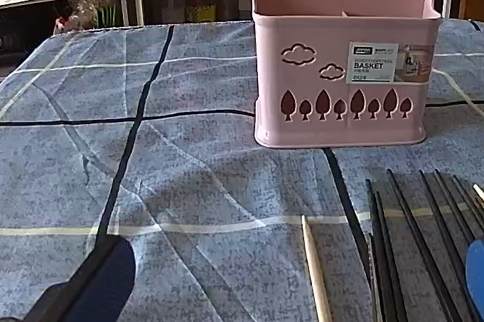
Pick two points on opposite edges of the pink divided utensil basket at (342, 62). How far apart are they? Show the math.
Physical span: about 14.1 cm
Edges: (256, 52), (435, 49)
Span in the image = sqrt((435 - 256)^2 + (52 - 49)^2) = 179 px
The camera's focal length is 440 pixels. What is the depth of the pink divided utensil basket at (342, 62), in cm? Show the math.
Depth = focal length * physical span / span in the image = 440 * 14.1 / 179 = 34.7 cm
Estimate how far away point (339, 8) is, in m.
0.36
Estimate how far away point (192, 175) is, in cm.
30.9
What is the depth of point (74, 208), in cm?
27.6
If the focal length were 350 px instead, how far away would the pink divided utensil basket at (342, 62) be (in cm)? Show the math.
Depth = focal length * physical span / span in the image = 350 * 14.1 / 179 = 27.6 cm
